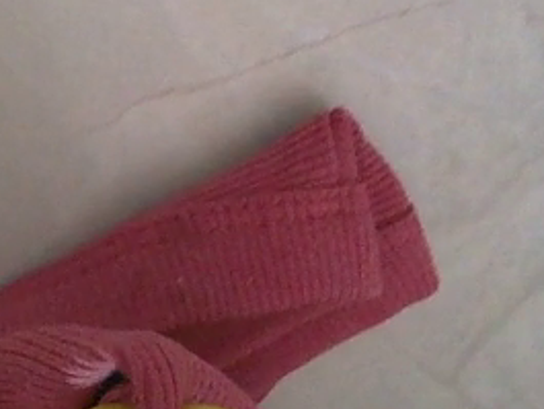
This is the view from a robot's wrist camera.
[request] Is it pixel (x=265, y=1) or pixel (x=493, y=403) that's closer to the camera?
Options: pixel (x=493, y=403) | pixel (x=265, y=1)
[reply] pixel (x=265, y=1)
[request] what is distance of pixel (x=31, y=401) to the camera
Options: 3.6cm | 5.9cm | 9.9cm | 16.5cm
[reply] 9.9cm
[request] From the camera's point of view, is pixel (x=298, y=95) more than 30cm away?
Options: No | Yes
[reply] No
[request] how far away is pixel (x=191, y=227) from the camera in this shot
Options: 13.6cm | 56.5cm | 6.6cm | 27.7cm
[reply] 13.6cm
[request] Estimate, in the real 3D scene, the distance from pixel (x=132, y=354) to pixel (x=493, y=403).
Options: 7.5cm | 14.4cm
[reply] 14.4cm
